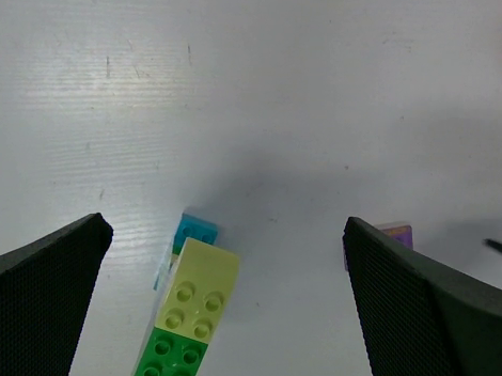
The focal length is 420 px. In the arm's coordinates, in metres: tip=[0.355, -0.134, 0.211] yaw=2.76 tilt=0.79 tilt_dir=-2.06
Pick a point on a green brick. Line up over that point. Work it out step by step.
Green brick: at (171, 359)
Spot straight below the gripper: (207, 170)
Offset right in the image ≈ -0.023 m
Offset up in the image ≈ -0.089 m
Image right, in the arm's axes = (cos(yaw), sin(yaw)) = (cos(2.76), sin(2.76)) = (-0.928, 0.372)
Image up, in the arm's axes = (-sin(yaw), cos(yaw)) = (-0.372, -0.928)
Move = offset right × image right + offset up × image up = -0.023 × (-0.928, 0.372) + (-0.089) × (-0.372, -0.928) = (0.054, 0.074) m
Target = tip + move = (0.355, -0.134) + (0.054, 0.074) = (0.409, -0.060) m
Distance to move = √(0.054² + 0.074²) = 0.092 m
Lined up before moving (within 0.02 m)? 0.092 ≥ 0.02, so no
